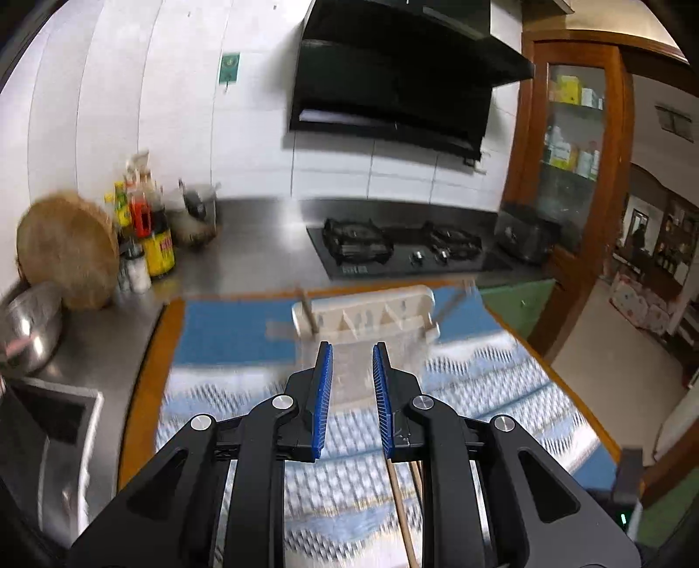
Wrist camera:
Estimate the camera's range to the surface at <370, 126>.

about 92.7 cm

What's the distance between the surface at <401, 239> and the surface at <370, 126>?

about 47.6 cm

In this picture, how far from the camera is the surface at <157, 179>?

about 80.3 cm

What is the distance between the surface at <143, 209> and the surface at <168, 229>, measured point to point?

about 10.9 cm

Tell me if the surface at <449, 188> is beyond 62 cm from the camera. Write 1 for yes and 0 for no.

1

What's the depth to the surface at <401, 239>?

about 106.7 cm

